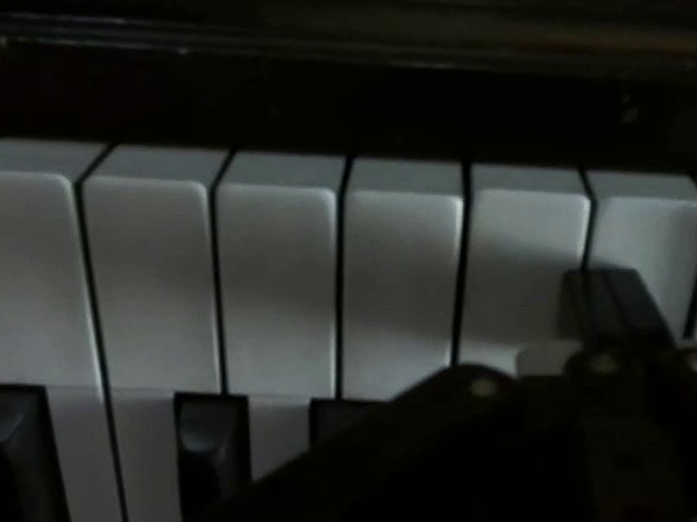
> In the actual world, the point at (291,380) is how far from the dark wooden rail at (435,30)?
(A) 41 mm (B) 78 mm
B
> How far does the camera sit from the dark wooden rail at (435,30)?
(A) 295 mm (B) 174 mm
B
> Find the depth of the white key at (651,233).
(A) 64 mm (B) 249 mm (C) 100 mm (D) 158 mm
D
> What is the distance between the point at (5,350) and the white key at (651,233), measured point to point?
(A) 130 mm (B) 266 mm
A
